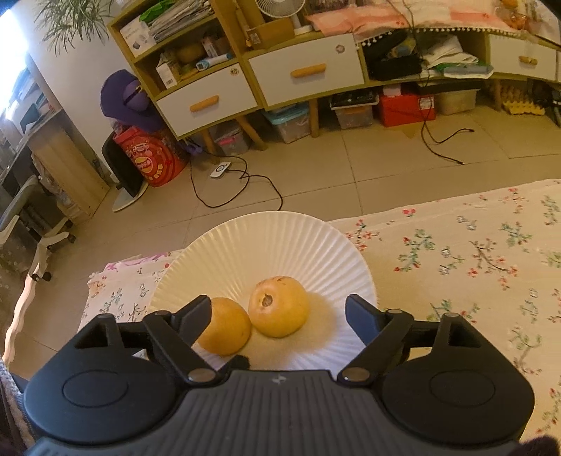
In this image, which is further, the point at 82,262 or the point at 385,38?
the point at 82,262

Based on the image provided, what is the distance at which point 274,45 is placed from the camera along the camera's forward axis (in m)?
0.687

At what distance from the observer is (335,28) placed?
61.8 centimetres

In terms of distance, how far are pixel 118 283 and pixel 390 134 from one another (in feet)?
3.128

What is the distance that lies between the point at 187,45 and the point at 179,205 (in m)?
0.680

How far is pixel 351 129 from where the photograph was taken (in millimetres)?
945

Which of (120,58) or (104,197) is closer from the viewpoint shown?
(120,58)

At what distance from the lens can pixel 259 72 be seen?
754 mm

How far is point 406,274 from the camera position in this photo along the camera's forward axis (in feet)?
0.691

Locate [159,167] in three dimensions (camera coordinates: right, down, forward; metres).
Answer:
(-0.570, -0.341, 1.124)

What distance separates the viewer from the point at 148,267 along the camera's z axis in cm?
33.5

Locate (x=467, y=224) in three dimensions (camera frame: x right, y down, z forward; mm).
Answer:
(191, -14, 213)

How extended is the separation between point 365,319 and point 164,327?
0.081 m

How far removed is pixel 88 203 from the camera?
4.443 ft

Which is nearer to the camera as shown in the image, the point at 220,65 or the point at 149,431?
the point at 149,431

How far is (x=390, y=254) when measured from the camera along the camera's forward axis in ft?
0.750

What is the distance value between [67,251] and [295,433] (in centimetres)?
184.6

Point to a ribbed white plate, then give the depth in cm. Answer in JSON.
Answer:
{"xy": [266, 239], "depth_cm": 25.5}
